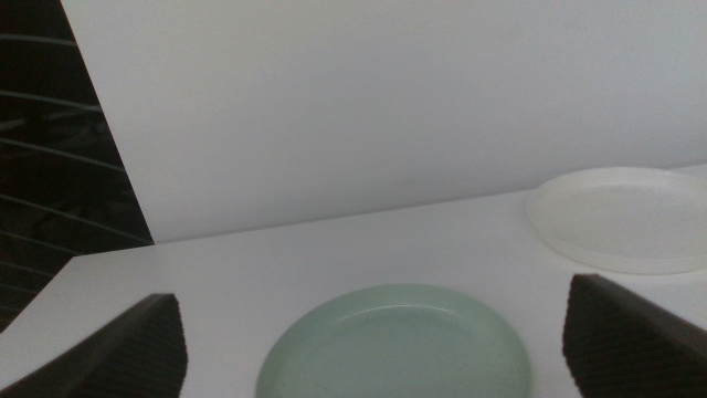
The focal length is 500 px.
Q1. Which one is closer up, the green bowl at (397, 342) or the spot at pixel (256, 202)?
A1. green bowl at (397, 342)

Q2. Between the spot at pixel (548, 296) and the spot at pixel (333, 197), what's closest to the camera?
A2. spot at pixel (548, 296)

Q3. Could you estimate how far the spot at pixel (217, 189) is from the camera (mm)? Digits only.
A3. 626

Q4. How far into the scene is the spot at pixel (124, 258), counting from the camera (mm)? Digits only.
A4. 590

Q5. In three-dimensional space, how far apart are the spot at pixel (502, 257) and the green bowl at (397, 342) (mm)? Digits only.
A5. 153

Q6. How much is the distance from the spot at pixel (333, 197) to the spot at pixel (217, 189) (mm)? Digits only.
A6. 145

